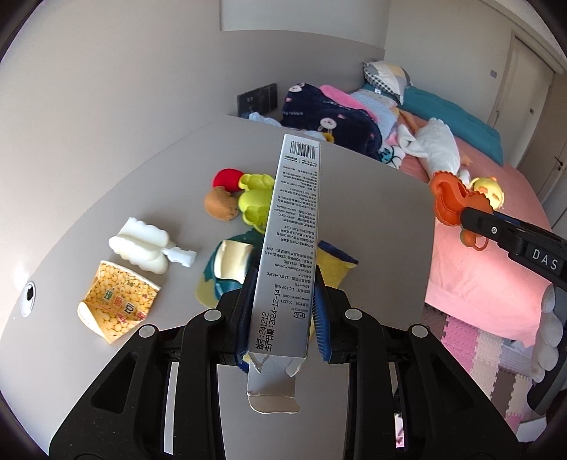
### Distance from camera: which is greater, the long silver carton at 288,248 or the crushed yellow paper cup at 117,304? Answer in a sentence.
Comparing the long silver carton at 288,248 with the crushed yellow paper cup at 117,304, the object at greater depth is the crushed yellow paper cup.

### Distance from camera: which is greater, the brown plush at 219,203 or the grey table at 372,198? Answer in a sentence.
Comparing the brown plush at 219,203 with the grey table at 372,198, the object at greater depth is the grey table.

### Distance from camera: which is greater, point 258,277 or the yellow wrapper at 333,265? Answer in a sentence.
Comparing point 258,277 with the yellow wrapper at 333,265, the object at greater depth is the yellow wrapper at 333,265.

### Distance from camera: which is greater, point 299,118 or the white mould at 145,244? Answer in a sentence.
Comparing point 299,118 with the white mould at 145,244, the object at greater depth is point 299,118.

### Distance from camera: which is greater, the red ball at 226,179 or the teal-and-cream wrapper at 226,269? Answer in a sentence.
Comparing the red ball at 226,179 with the teal-and-cream wrapper at 226,269, the object at greater depth is the red ball.

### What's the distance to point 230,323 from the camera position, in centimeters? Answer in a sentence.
In this image, the depth of point 230,323 is roughly 7.5 cm.

